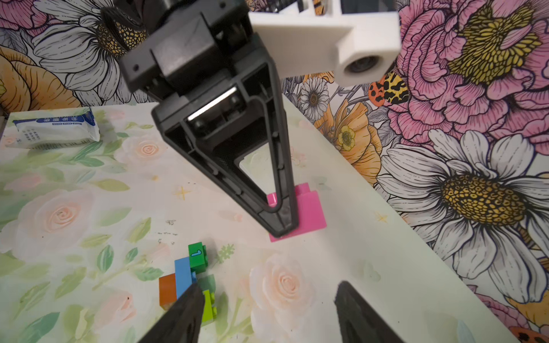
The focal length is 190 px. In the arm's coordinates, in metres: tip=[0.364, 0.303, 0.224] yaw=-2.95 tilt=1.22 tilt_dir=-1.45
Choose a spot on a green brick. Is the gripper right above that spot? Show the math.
Green brick: pixel (197, 249)
Going straight down, the gripper lands at: (237, 338)
Error right in the picture ≈ -0.072 m
Error up in the picture ≈ 0.090 m
Picture right, in the arm's axes = (cos(yaw), sin(yaw)) = (cos(-2.95), sin(-2.95)) = (-0.982, -0.190)
Picture up, in the arm's axes = (-sin(yaw), cos(yaw)) = (0.190, -0.982)
Move = error right × picture right + error up × picture up = -0.072 × (-0.982, -0.190) + 0.090 × (0.190, -0.982) = (0.088, -0.075) m
New position = tip + move = (0.364, 0.303) + (0.088, -0.075) = (0.452, 0.228) m
Length of the move = √(0.088² + (-0.075)²) = 0.116 m
Lined up (within 0.02 m)? 0.116 ≥ 0.02, so no
